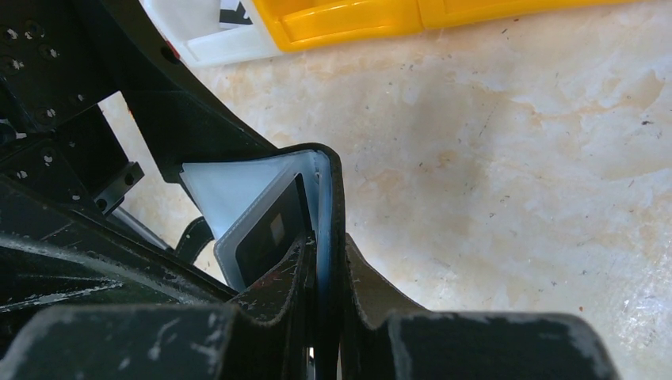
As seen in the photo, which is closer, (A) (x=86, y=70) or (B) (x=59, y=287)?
(B) (x=59, y=287)

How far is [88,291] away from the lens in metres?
0.101

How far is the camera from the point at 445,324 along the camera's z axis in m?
0.033

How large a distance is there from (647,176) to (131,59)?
0.265 meters

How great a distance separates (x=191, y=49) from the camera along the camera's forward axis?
32.8 cm

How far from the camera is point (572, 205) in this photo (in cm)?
20.6

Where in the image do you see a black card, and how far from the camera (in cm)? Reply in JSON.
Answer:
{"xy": [273, 229], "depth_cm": 14.0}

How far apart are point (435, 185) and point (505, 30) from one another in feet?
0.368

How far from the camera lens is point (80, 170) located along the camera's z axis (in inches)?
6.02

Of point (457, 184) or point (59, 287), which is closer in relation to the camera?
point (59, 287)

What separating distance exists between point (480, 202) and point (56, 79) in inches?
9.27

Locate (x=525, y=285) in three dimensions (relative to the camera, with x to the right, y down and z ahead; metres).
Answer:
(0.123, 0.060, 0.221)

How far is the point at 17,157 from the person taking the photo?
0.117 m

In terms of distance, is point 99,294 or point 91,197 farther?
point 91,197

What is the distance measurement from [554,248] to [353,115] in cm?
17.2

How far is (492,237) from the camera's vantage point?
231mm

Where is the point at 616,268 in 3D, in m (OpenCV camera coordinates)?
(0.162, 0.044, 0.196)

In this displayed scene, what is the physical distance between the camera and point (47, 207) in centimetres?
9.2
